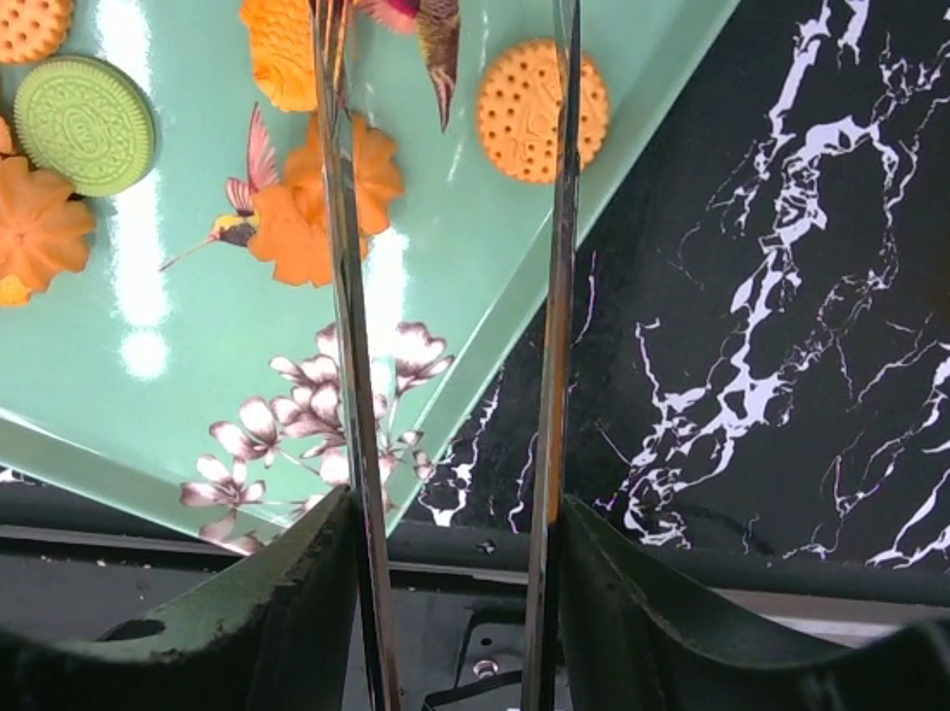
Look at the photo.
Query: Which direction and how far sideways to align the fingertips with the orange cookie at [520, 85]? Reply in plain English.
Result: 0.9 in right, approximately.
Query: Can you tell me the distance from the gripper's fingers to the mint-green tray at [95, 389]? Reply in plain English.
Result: The mint-green tray at [95, 389] is 8.4 in away.
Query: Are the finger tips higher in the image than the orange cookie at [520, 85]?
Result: No.
